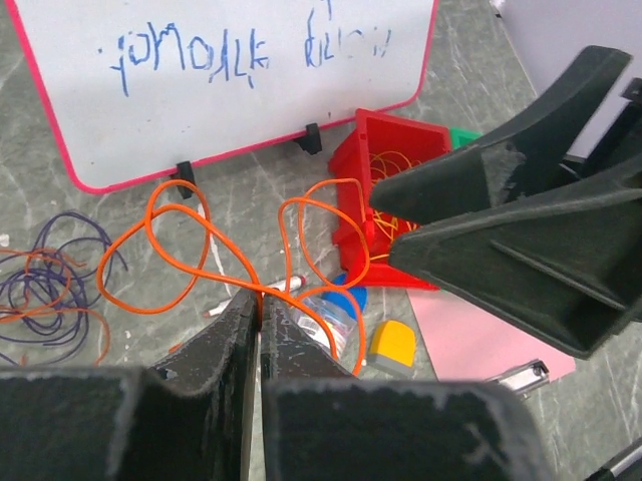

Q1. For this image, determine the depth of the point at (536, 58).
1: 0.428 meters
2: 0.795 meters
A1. 2

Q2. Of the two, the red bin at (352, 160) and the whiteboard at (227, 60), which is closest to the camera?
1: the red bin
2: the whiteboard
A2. 2

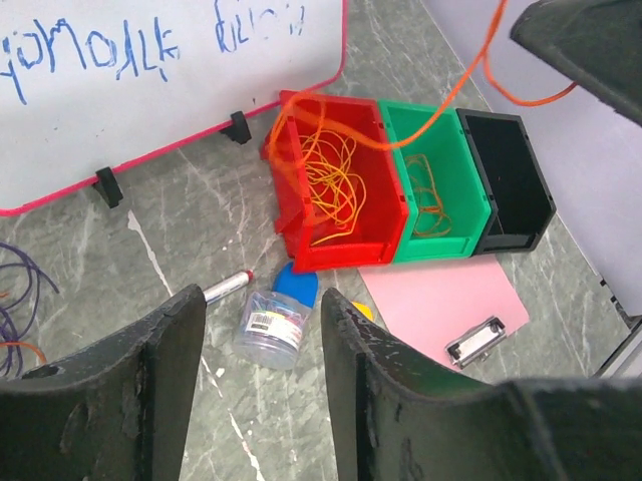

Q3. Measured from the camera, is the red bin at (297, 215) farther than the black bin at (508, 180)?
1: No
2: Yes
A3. 1

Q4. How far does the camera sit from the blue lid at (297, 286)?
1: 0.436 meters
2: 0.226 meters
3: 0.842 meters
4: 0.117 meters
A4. 1

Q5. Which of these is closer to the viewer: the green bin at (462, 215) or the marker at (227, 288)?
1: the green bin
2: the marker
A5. 2

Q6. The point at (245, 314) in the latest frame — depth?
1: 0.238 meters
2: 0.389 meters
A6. 2

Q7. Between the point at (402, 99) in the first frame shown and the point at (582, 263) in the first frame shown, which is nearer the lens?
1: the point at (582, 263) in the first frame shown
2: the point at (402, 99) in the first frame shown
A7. 1

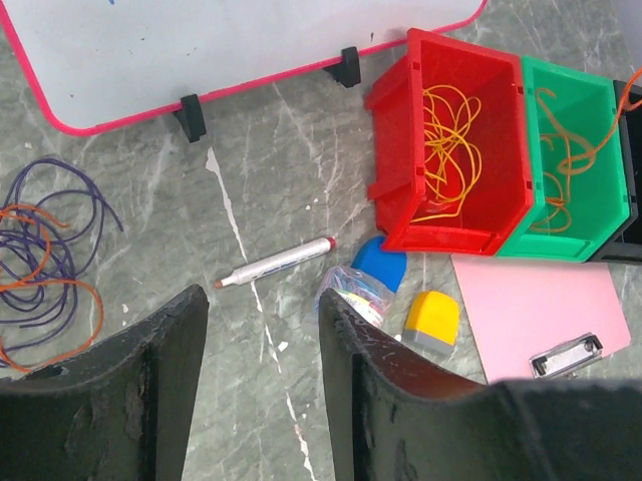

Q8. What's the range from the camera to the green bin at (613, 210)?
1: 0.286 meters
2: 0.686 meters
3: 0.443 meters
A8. 3

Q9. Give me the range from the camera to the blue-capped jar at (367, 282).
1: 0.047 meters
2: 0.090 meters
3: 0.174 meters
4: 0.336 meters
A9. 4

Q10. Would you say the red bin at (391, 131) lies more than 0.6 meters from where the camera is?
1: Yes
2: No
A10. 2

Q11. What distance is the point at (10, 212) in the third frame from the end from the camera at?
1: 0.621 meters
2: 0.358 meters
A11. 2

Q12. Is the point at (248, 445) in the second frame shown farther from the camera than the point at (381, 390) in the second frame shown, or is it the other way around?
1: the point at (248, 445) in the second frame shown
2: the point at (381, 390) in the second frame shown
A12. 1

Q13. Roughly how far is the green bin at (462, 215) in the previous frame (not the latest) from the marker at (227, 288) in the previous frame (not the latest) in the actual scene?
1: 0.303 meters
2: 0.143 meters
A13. 1

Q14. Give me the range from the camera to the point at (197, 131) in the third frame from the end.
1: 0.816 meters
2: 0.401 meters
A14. 2

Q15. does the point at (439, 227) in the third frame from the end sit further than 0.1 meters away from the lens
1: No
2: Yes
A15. 2

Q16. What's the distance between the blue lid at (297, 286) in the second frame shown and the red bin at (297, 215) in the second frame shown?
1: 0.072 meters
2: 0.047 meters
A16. 1

